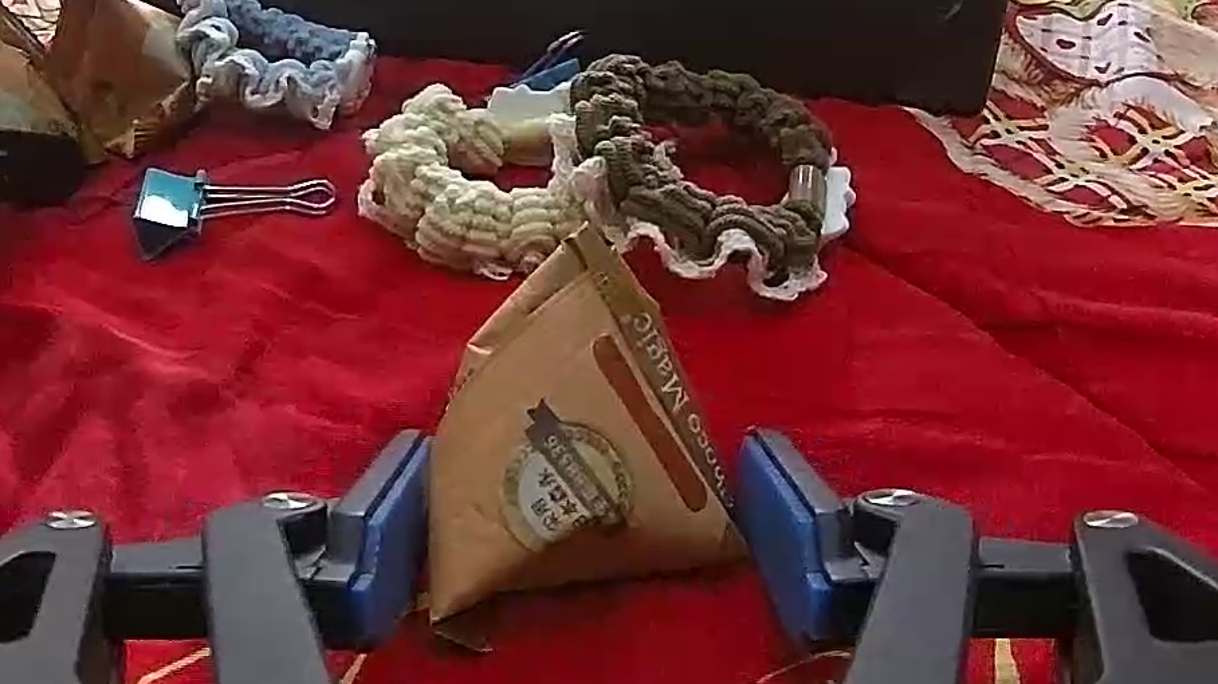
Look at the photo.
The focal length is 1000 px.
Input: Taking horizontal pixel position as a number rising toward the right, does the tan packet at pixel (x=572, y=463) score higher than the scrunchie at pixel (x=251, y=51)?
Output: yes
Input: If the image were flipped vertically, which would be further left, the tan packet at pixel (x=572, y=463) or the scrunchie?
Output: the scrunchie
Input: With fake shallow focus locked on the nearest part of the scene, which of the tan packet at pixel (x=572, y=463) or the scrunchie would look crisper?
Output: the tan packet
